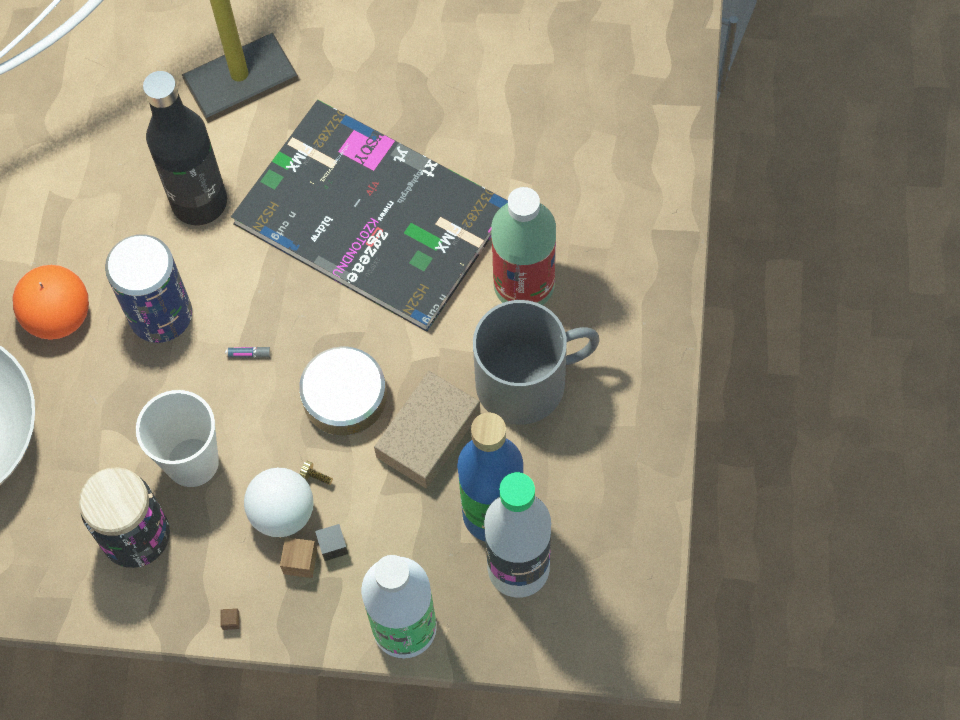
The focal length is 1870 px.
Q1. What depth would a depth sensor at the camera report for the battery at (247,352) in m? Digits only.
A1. 1.89

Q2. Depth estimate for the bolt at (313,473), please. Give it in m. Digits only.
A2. 1.83

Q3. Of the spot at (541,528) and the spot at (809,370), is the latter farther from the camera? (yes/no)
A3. Yes

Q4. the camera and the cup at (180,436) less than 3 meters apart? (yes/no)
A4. Yes

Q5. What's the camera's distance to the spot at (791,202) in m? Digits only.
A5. 2.76

